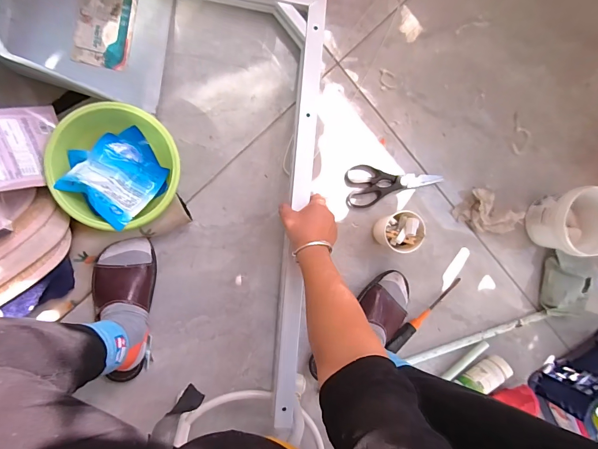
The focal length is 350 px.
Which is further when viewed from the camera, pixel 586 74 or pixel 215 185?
pixel 586 74

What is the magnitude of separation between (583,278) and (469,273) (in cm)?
20.7

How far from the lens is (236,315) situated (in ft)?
2.118

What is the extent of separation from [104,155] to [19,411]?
1.392 feet

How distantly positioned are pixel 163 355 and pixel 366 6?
748 millimetres

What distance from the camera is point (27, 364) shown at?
0.292 m

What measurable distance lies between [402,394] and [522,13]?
777 millimetres

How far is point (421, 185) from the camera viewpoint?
2.249ft

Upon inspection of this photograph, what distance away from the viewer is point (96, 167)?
0.560 m

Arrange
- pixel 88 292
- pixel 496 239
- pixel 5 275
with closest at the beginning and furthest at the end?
pixel 5 275
pixel 88 292
pixel 496 239

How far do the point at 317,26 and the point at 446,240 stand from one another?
458 millimetres

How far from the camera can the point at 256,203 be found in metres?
0.645

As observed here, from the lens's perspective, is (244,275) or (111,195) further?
(244,275)

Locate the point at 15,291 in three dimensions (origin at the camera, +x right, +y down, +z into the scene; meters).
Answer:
(-0.414, 0.098, 0.482)

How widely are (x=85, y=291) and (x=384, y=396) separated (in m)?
0.542

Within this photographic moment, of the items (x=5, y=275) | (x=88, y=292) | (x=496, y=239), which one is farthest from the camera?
(x=496, y=239)

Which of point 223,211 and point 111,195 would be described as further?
point 223,211

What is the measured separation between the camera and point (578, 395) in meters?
0.664

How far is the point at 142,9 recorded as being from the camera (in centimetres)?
59.9

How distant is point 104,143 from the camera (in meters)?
0.584

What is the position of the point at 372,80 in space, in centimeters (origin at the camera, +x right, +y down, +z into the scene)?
(13.5, -26.7, 68.6)

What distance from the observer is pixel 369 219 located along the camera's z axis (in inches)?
26.99

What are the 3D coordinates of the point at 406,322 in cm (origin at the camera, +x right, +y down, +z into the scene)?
(21.1, 19.7, 68.5)
